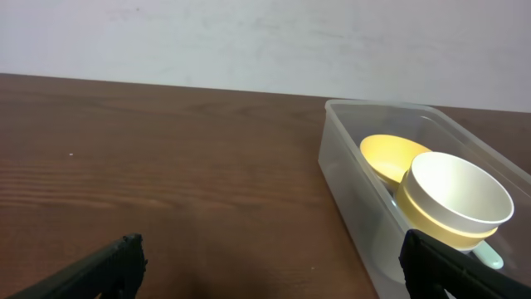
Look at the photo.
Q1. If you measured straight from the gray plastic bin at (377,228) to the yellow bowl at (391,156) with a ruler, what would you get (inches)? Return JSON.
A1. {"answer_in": 6.7}

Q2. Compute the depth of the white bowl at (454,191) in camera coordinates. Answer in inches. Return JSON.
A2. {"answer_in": 9.2}

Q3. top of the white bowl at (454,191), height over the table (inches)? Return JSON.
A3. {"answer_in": 4.9}

